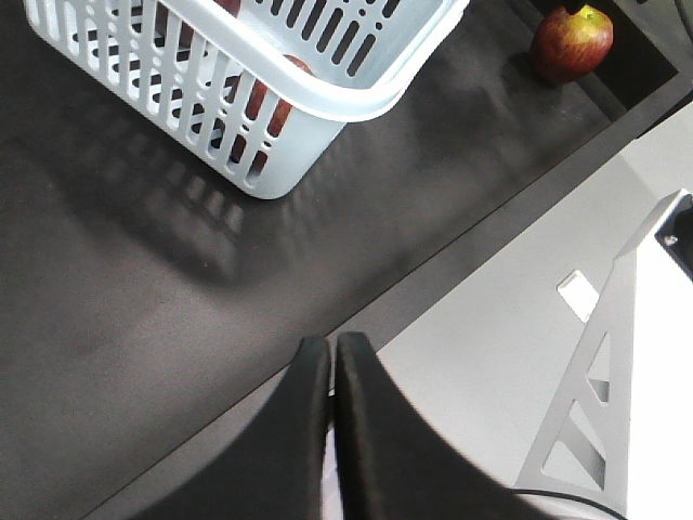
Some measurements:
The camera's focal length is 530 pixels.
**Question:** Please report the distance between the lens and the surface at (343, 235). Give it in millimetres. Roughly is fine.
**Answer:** ~414 mm

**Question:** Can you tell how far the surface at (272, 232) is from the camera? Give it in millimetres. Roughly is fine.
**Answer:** ~390 mm

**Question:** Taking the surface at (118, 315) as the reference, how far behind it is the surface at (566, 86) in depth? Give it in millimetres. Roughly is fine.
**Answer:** ~306 mm

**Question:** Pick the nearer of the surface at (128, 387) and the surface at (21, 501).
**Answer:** The surface at (21, 501)

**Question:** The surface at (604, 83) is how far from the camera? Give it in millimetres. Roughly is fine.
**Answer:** ~660 mm

